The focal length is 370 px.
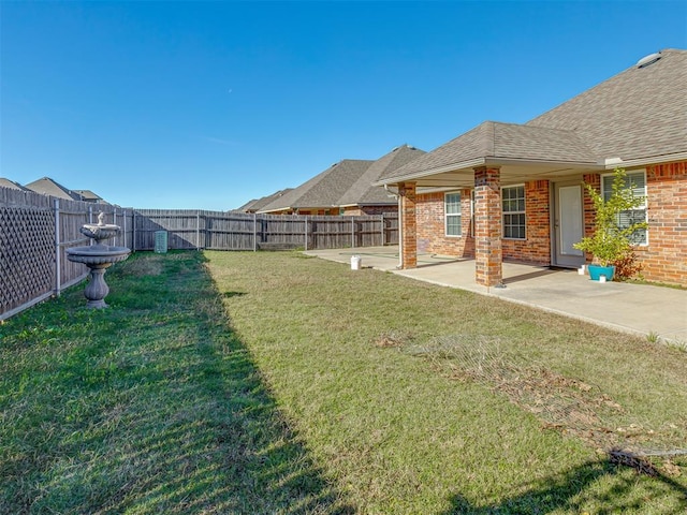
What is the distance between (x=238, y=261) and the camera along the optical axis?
1422cm

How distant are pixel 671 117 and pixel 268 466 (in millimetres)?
11044

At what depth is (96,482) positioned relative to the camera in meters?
2.05

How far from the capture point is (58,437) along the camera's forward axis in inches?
97.7

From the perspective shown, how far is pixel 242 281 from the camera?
9.15m

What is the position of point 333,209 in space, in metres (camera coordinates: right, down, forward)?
(-0.77, -3.59, 27.84)

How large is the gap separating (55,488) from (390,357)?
9.41ft

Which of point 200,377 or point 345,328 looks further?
point 345,328

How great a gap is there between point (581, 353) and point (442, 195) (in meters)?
11.4

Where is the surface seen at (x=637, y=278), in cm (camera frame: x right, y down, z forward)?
(662, 47, 836)

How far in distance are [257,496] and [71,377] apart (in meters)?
2.53

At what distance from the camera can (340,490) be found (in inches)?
78.6

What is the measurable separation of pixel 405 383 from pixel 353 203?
20968mm

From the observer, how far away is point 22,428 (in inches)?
101

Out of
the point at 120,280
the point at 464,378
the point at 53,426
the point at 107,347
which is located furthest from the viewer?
the point at 120,280

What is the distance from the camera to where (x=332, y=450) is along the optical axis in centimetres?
236

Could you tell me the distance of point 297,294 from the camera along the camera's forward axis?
24.7 ft

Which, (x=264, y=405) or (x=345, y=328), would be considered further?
(x=345, y=328)

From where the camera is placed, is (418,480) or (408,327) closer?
(418,480)

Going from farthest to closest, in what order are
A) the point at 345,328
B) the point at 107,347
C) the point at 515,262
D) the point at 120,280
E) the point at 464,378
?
1. the point at 515,262
2. the point at 120,280
3. the point at 345,328
4. the point at 107,347
5. the point at 464,378

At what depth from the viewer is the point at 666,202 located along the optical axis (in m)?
7.82

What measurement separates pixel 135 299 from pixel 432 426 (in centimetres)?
601

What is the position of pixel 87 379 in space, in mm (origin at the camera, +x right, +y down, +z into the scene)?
(-2338, 1113, 3385)
